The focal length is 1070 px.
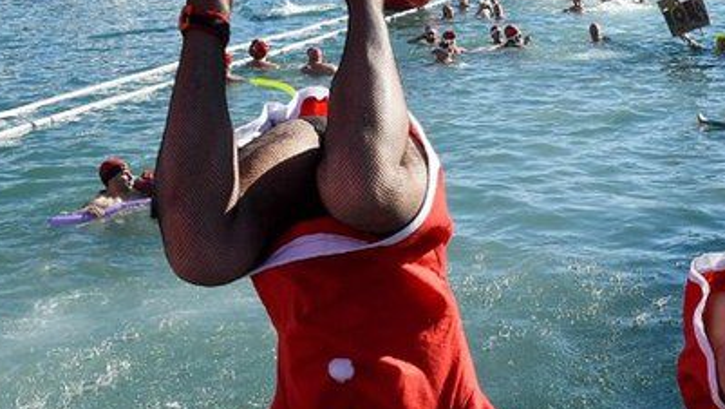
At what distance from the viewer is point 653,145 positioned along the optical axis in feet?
44.5

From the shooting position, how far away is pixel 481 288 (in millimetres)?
8760

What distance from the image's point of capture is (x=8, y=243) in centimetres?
1065

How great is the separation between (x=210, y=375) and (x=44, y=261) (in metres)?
3.21

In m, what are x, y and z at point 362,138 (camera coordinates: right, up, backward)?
(0.01, 0.16, -2.63)

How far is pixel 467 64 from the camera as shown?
2028 cm

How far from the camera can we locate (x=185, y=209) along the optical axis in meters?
2.58

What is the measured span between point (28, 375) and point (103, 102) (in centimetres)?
846

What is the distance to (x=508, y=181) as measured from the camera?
1210 centimetres

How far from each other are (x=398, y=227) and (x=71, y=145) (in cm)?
1198

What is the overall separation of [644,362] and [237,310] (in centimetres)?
335

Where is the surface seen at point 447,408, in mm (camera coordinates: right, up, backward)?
(240, -575, -3007)

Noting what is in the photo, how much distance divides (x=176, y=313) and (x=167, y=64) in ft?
39.7

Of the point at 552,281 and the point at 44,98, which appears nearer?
the point at 552,281

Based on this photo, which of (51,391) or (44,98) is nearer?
(51,391)

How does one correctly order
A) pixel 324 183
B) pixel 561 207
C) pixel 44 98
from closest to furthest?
1. pixel 324 183
2. pixel 561 207
3. pixel 44 98

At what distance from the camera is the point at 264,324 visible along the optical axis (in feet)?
27.5

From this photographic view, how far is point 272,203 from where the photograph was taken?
2.79 m

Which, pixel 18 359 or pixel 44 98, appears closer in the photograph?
pixel 18 359

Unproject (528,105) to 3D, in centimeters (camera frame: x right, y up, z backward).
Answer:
(257, 152, -1644)

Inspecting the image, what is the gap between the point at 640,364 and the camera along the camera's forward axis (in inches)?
278

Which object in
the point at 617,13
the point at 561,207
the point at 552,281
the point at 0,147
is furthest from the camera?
the point at 617,13

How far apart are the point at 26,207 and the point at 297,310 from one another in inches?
367
